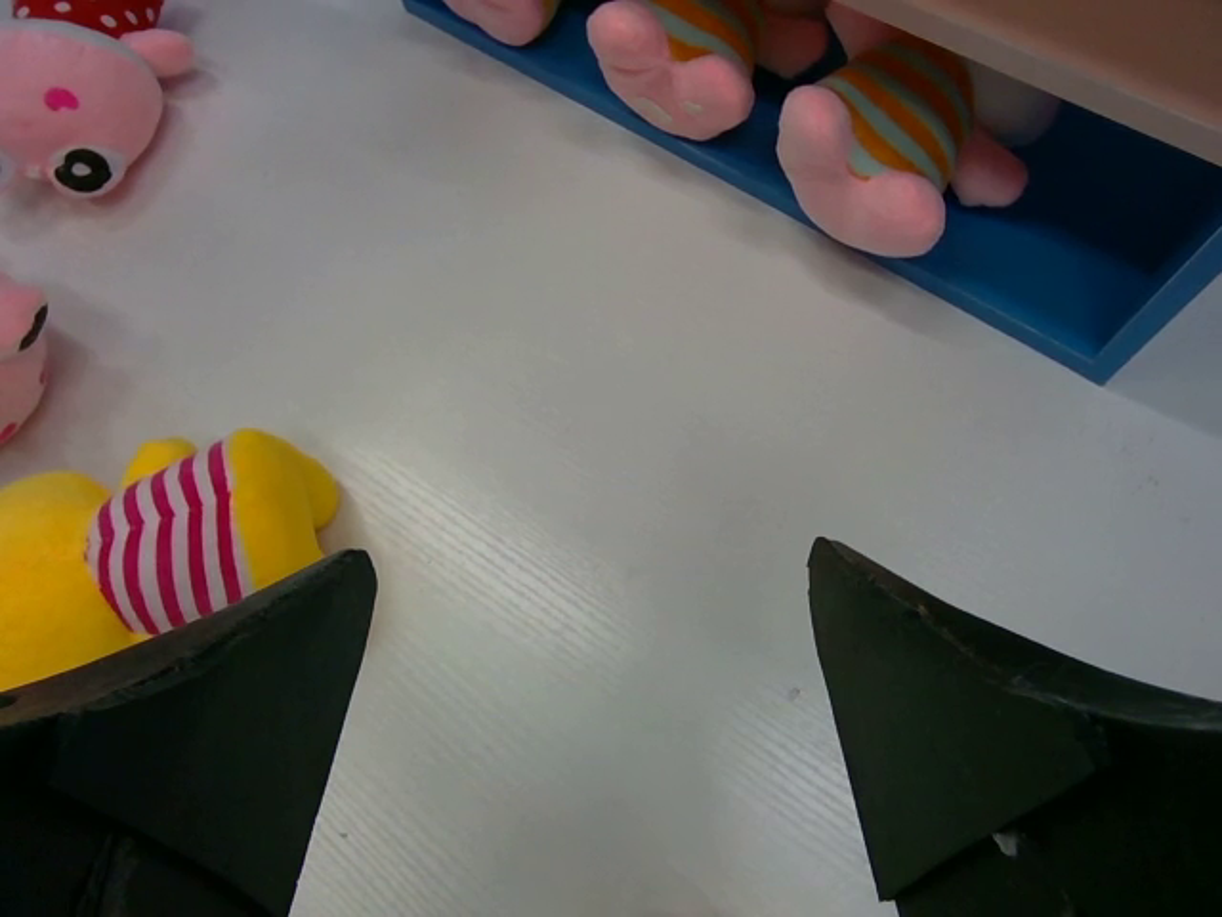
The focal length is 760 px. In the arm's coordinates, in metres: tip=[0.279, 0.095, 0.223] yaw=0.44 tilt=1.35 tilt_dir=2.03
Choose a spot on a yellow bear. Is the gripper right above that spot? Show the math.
Yellow bear: at (172, 535)
Where the gripper would land: (639, 719)
Error right in the image ~ -0.177 m
Error up in the image ~ 0.058 m
Image right, in the arm's axes = (cos(yaw), sin(yaw)) = (cos(0.44), sin(0.44)) = (0.905, 0.426)
Image up, in the arm's axes = (-sin(yaw), cos(yaw)) = (-0.426, 0.905)
Move = error right * image right + error up * image up = -0.177 * (0.905, 0.426) + 0.058 * (-0.426, 0.905) = (-0.185, -0.023) m
New position = tip + move = (0.279, 0.095) + (-0.185, -0.023) = (0.094, 0.072) m
Distance to move = sqrt((-0.185)**2 + (-0.023)**2) = 0.186 m
Lined up (within 0.02 m)? 0.186 >= 0.02, so no
